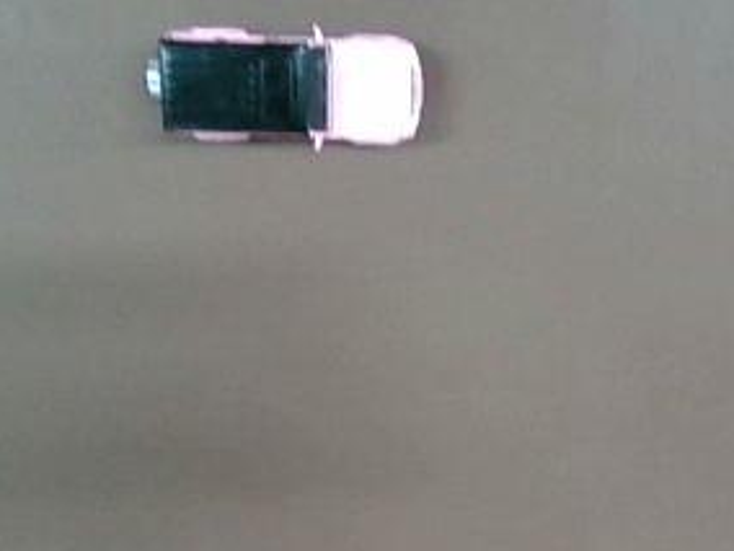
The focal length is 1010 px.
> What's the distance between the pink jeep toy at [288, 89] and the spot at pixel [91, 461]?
249 mm
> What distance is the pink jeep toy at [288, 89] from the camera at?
505 mm
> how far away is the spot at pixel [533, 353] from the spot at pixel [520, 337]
11 mm
